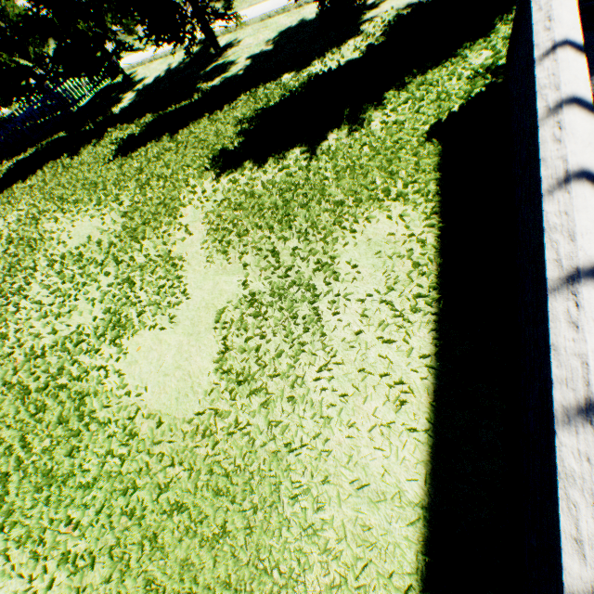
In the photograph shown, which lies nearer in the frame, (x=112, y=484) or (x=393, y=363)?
(x=393, y=363)

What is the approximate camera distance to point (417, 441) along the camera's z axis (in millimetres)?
2580

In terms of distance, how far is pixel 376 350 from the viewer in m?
3.11

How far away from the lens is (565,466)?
1505 mm

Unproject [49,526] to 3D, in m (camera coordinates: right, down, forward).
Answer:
(-2.83, 2.63, 3.40)

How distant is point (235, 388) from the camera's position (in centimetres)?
341

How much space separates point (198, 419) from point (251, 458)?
83cm

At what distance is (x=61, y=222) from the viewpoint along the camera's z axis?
24.1 ft

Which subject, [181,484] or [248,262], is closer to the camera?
[181,484]

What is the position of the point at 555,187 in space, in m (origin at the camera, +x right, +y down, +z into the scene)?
(1.87, -0.79, 2.15)

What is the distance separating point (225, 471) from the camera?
9.72ft

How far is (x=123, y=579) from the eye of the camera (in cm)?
280

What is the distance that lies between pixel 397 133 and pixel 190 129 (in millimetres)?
6005

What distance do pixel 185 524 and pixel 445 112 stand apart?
21.6 feet

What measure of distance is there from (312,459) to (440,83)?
6.44 meters

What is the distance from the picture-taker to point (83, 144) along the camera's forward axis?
10.4 m

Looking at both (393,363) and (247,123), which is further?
(247,123)

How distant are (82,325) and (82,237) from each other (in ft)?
8.93

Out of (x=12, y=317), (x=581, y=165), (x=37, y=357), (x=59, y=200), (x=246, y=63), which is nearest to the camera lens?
(x=581, y=165)

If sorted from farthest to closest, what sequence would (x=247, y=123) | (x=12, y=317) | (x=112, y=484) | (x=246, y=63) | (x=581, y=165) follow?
1. (x=246, y=63)
2. (x=247, y=123)
3. (x=12, y=317)
4. (x=112, y=484)
5. (x=581, y=165)

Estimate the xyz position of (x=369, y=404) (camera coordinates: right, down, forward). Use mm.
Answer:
(703, 1034, 2865)

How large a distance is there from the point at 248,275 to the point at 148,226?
2.88 metres

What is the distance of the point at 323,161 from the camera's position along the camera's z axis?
207 inches
